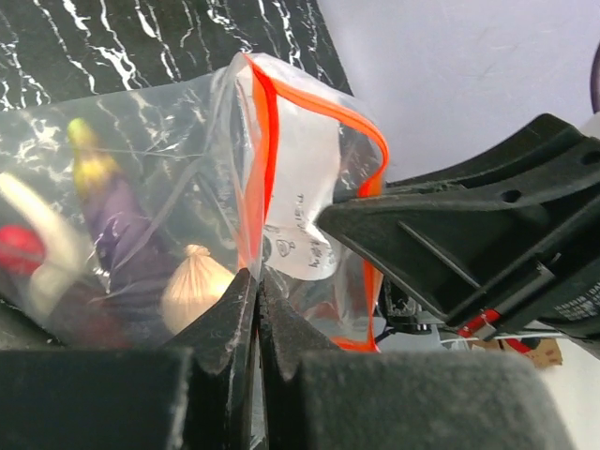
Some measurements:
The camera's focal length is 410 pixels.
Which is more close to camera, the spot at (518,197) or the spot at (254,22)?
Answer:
The spot at (518,197).
